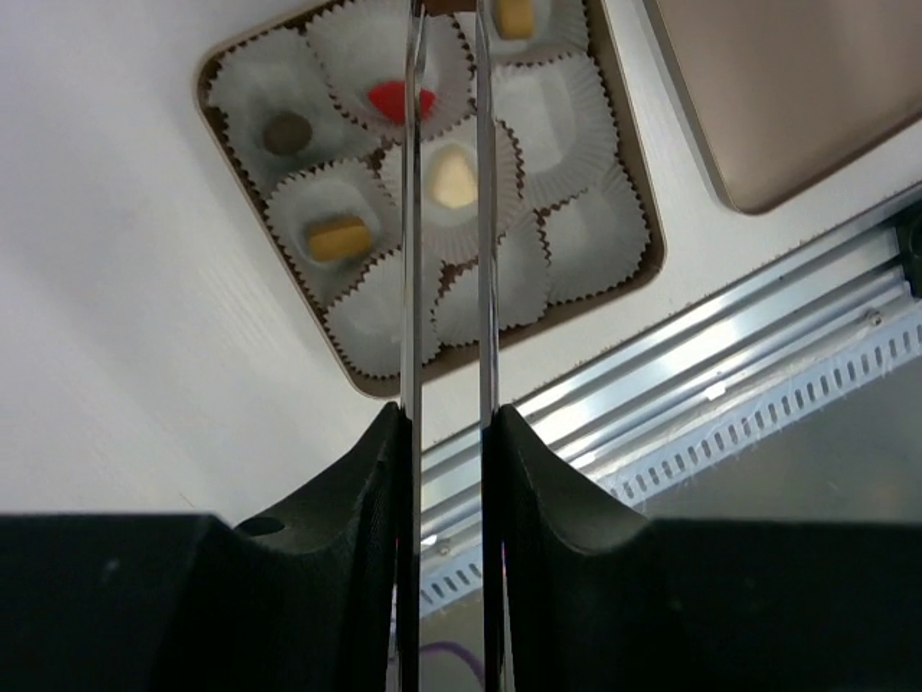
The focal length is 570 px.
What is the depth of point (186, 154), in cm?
29.7
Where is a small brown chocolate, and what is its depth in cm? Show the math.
Pixel: (285, 133)
Edge pixels: (262, 133), (311, 133)
Size in the image = 311 - 262 = 49 px
Actual size ~ 2.4 cm
Distance = focal length * actual size / size in the image = 570 * 2.4 / 49 = 27.9 cm
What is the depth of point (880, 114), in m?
0.343
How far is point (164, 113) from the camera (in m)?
0.288
